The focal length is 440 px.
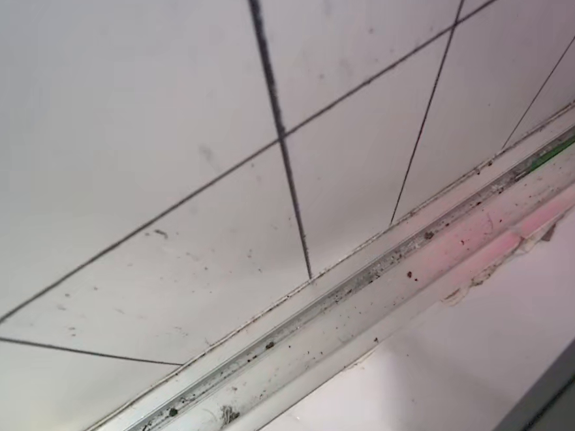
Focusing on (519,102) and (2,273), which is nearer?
(2,273)

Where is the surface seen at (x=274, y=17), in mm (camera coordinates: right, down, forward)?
(-2, -32, 83)

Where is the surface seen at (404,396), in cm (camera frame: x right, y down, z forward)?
(4.9, 7.1, 17.3)

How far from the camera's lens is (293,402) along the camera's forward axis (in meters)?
0.177

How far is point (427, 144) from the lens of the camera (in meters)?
0.176

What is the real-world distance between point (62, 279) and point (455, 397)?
150 millimetres

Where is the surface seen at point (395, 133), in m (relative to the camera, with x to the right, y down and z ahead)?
(0.037, -0.025, 0.152)

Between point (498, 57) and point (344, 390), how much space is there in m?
0.131

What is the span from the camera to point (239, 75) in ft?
0.291

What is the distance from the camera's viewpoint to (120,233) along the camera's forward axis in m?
0.104

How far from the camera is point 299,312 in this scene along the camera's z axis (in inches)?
8.71

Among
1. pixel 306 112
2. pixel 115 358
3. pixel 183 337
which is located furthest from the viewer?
pixel 183 337

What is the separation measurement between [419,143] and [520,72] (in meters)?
0.049

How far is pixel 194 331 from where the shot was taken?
0.187 meters

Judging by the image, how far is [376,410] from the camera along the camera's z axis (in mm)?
172

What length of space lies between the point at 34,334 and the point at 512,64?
0.583 ft

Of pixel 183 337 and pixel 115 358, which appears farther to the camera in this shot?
pixel 183 337

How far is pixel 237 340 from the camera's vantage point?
21.6 cm

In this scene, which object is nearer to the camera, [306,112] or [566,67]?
[306,112]

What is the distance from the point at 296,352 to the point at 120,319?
3.87 inches

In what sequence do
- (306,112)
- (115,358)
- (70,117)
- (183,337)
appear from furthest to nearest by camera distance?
(183,337) → (115,358) → (306,112) → (70,117)

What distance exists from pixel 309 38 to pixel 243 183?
0.040 metres

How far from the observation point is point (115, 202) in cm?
9.5
